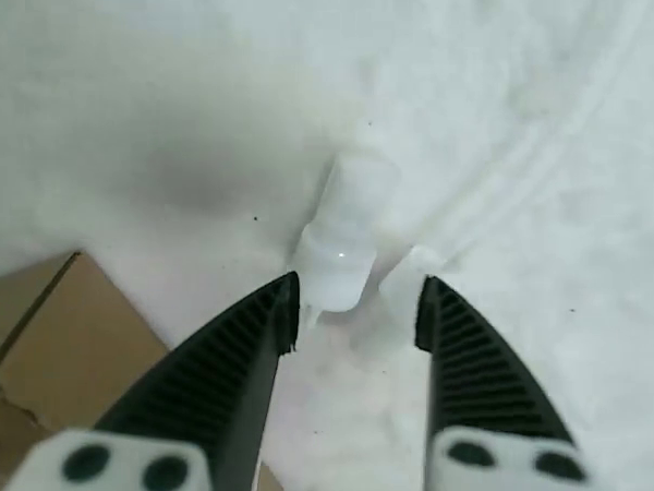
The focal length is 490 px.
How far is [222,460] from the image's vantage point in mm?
82

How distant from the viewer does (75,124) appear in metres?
0.131

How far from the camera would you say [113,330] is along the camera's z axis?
160mm

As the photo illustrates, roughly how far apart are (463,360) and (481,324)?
0.039 feet

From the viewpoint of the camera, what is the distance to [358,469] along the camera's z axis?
0.220 metres

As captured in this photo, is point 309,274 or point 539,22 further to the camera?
point 309,274

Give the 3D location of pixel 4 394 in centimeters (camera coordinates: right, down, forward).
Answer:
(-7.7, 3.5, 11.8)

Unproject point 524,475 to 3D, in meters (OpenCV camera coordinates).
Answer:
(0.029, 0.034, 0.074)

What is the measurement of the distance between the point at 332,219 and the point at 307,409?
9.0 cm

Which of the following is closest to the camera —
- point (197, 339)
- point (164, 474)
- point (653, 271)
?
point (164, 474)

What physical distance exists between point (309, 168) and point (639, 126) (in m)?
0.088

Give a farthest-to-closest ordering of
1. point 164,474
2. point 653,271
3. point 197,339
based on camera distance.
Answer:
point 653,271 → point 197,339 → point 164,474

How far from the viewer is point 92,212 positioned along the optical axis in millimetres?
147

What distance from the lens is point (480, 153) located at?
0.133m

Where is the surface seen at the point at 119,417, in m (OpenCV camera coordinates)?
(-0.036, 0.030, 0.087)

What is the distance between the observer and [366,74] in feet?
0.402

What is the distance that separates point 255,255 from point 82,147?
0.057 meters

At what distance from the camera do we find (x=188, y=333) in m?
0.173

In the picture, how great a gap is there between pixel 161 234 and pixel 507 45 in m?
0.108

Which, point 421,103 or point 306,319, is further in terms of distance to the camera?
point 306,319

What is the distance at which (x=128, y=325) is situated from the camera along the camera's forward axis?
0.166 meters

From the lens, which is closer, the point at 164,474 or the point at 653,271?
the point at 164,474

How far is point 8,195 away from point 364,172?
0.341 feet
